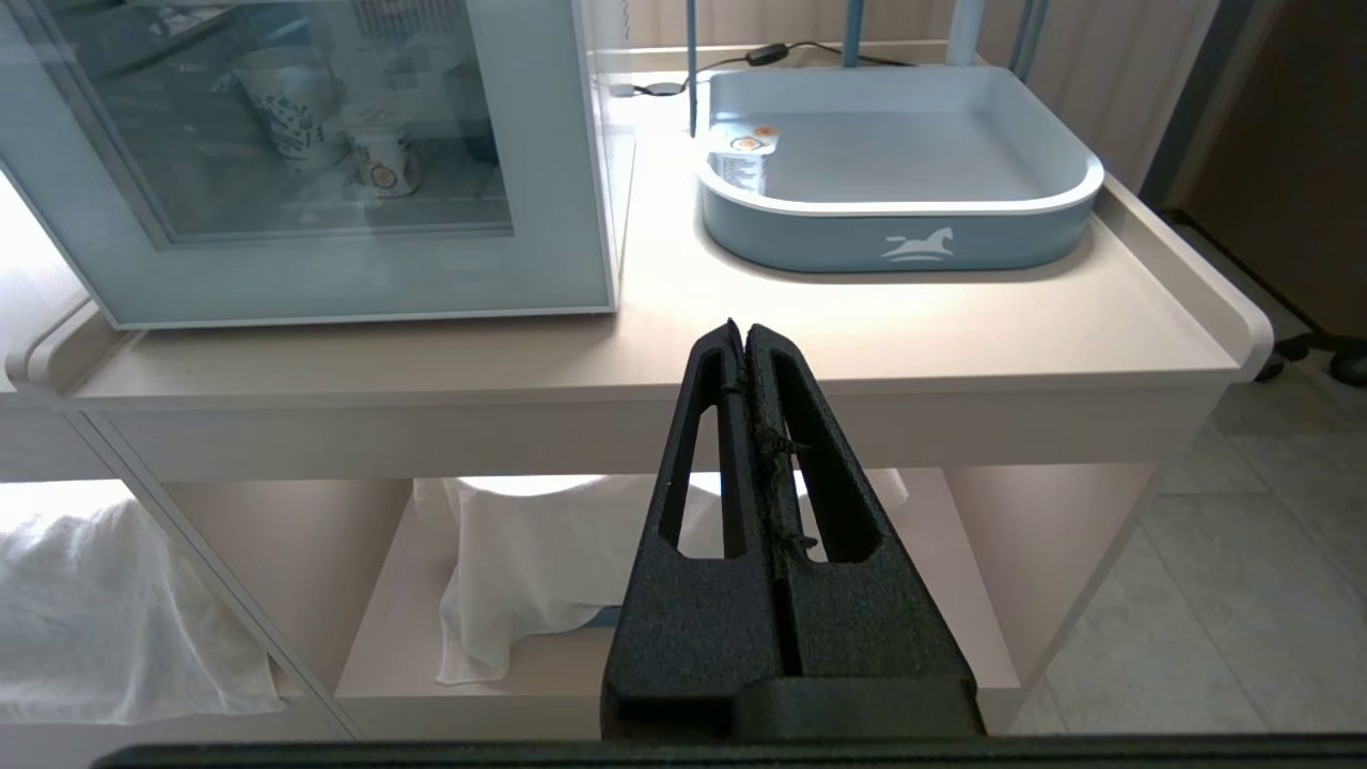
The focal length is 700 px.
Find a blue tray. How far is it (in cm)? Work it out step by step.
Position in the image: (908, 229)
Edge pixels: (696, 173), (1101, 165)
Size in pixels = √((1101 - 696)² + (173 - 165)²) = 405 px
True size ≈ 33.5 cm
Depth = focal length · true size / size in pixels = 700 · 33.5 / 405 = 57.9 cm
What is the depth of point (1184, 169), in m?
2.23
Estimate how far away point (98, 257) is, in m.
0.47
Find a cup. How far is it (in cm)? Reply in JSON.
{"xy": [742, 155], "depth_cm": 60.0}
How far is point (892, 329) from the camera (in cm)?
51.0
